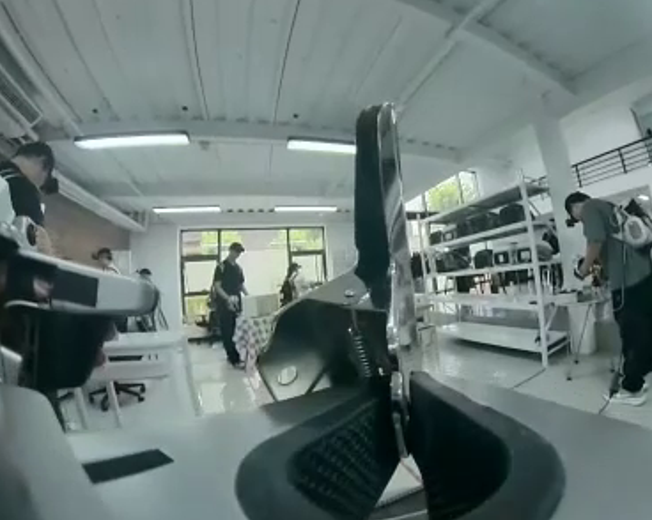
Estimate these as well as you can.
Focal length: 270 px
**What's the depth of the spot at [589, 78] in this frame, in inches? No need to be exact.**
Close to 54 in.

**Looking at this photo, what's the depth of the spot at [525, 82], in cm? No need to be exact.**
About 180 cm.

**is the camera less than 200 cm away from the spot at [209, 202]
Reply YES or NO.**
NO

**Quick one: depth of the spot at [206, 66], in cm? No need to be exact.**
The spot at [206, 66] sits about 196 cm away.

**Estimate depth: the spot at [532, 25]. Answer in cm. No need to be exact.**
117 cm from the camera.

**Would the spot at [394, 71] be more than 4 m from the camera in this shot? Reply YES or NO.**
NO

